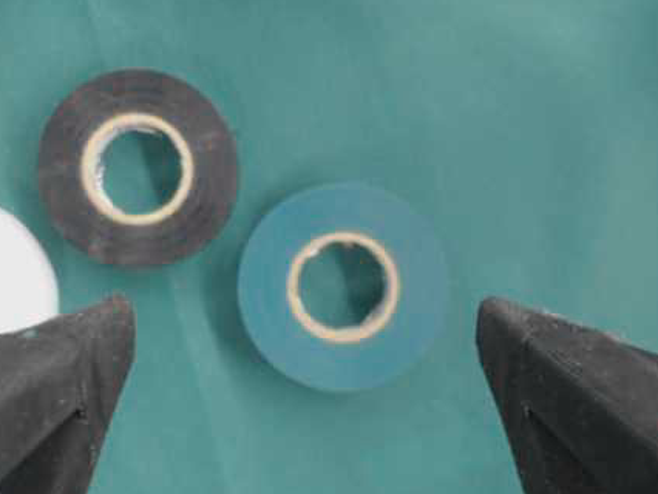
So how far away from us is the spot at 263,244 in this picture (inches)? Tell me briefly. Approximately 13.2 in.
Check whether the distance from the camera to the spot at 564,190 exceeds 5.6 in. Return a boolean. true
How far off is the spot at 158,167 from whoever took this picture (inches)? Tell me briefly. Around 13.6 in.
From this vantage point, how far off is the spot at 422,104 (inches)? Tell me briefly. 13.8 in or so.
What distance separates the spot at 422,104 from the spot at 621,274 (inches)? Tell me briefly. Best guess: 3.7 in.
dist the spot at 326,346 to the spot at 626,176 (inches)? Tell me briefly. I'd say 4.9 in.
